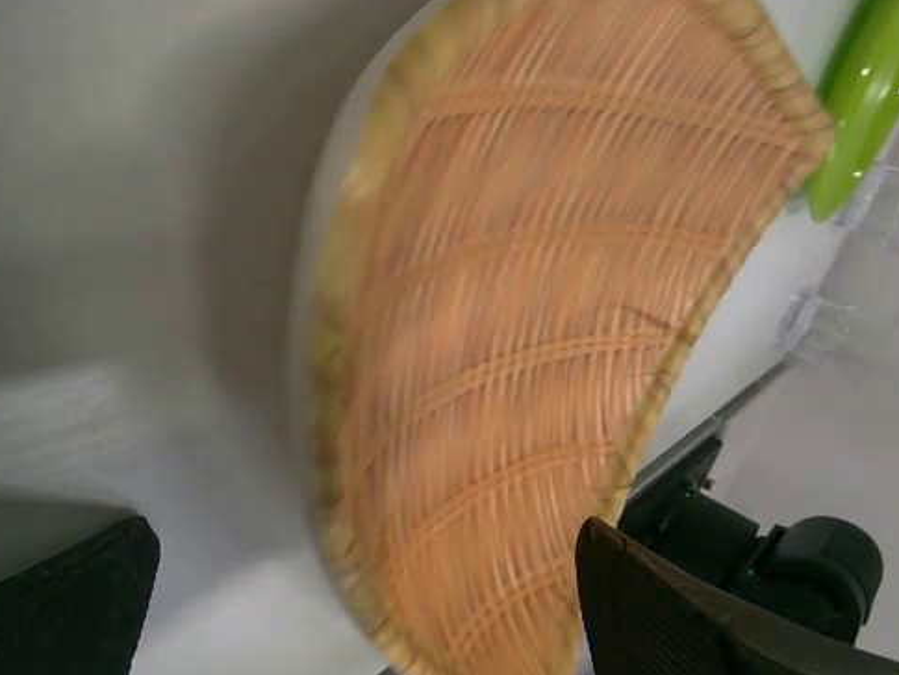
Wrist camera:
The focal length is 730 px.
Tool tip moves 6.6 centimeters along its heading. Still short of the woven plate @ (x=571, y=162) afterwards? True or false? true
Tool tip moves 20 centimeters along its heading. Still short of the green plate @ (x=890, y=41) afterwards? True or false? true
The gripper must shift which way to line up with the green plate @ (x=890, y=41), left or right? right
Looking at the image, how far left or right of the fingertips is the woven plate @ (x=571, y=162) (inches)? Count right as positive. 2.1
